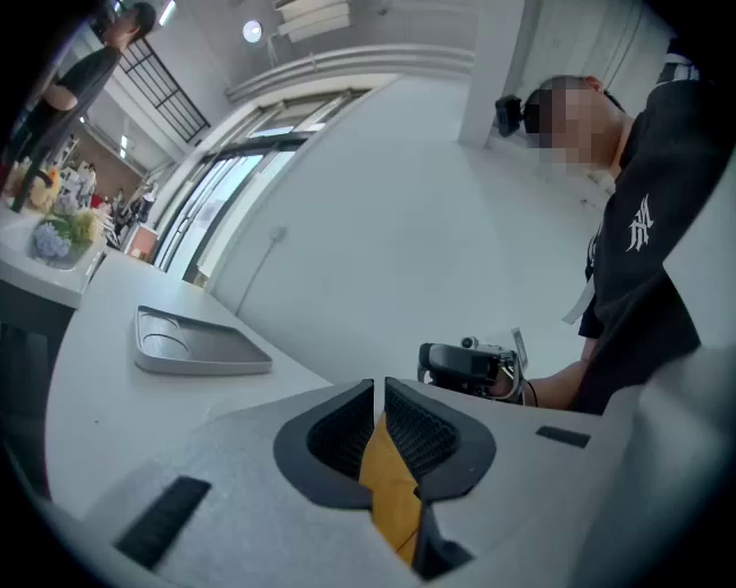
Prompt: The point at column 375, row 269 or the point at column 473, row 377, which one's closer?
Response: the point at column 473, row 377

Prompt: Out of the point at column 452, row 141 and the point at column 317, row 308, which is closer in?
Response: the point at column 317, row 308

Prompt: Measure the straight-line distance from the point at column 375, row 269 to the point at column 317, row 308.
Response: approx. 33 cm

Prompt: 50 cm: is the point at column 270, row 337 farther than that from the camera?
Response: yes

